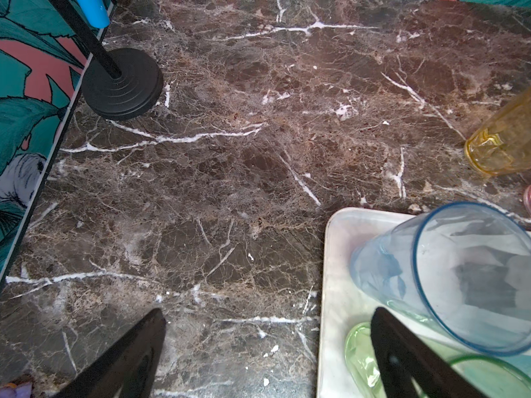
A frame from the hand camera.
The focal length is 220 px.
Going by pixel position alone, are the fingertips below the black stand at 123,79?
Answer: yes
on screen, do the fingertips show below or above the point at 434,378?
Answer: above
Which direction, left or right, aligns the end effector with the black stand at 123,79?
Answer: left
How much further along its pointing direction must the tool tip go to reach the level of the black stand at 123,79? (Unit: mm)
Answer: around 291 millimetres
